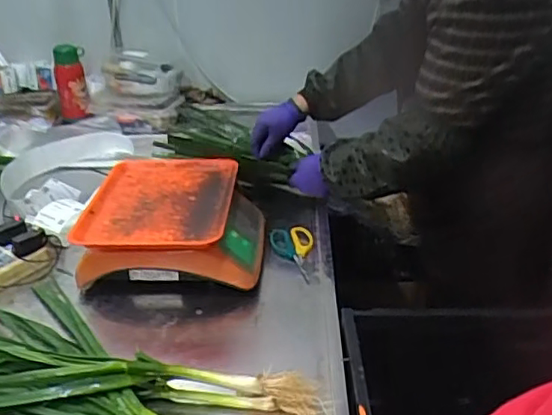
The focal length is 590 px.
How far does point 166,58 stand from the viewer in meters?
1.72

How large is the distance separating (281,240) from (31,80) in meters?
0.94

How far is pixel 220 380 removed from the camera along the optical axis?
0.73 meters

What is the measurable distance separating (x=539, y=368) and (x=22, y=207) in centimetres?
93.5

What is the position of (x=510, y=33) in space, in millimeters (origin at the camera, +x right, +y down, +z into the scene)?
(313, -232, 789)

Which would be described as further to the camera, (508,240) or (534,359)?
(508,240)

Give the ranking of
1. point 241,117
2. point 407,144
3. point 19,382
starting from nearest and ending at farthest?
1. point 19,382
2. point 407,144
3. point 241,117

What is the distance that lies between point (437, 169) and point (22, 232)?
0.70m

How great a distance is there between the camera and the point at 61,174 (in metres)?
1.33

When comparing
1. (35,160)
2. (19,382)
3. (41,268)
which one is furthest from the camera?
(35,160)

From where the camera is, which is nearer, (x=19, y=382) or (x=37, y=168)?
(x=19, y=382)

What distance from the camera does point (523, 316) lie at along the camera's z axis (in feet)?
2.78

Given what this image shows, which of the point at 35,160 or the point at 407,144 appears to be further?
the point at 35,160

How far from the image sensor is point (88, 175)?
133.8cm

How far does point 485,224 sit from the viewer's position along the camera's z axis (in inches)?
40.29

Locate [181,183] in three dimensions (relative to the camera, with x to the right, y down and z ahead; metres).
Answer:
(-0.168, -0.043, 1.051)

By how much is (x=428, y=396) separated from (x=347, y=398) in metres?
0.25

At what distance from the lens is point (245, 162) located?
113.6 cm

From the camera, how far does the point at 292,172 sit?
1155mm

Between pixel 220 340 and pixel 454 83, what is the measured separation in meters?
0.51

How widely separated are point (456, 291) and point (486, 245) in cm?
13.4

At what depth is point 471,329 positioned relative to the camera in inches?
33.46

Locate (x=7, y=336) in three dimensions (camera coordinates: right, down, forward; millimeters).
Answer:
(-391, 188, 861)
